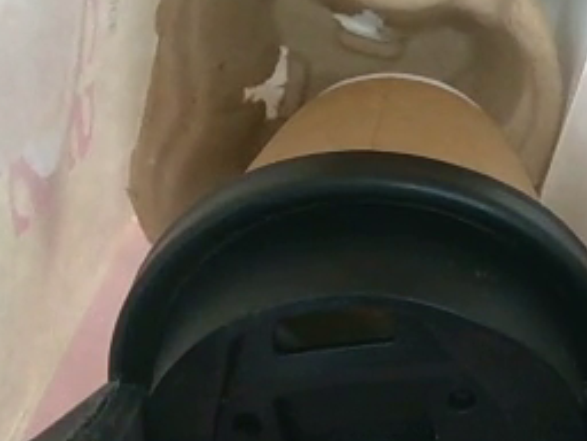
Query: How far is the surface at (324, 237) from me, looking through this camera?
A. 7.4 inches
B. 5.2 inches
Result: B
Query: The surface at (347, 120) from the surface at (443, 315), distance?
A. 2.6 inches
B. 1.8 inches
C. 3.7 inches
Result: A
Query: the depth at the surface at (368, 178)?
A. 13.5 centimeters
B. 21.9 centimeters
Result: A
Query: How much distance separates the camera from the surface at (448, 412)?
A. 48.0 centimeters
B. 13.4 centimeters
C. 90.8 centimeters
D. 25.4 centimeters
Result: B
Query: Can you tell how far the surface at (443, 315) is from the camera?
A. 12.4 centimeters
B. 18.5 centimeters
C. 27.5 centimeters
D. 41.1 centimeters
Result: A
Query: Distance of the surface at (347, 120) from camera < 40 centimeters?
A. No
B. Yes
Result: B
